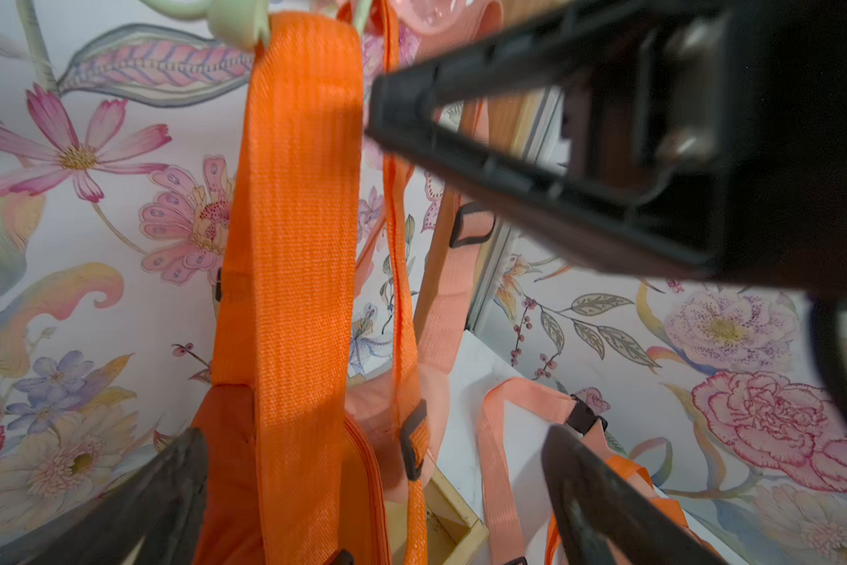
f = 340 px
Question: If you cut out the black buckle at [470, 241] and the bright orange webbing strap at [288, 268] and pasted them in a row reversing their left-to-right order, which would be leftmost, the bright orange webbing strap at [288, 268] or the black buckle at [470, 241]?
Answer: the black buckle

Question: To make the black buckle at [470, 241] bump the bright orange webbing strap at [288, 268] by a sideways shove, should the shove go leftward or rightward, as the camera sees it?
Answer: leftward

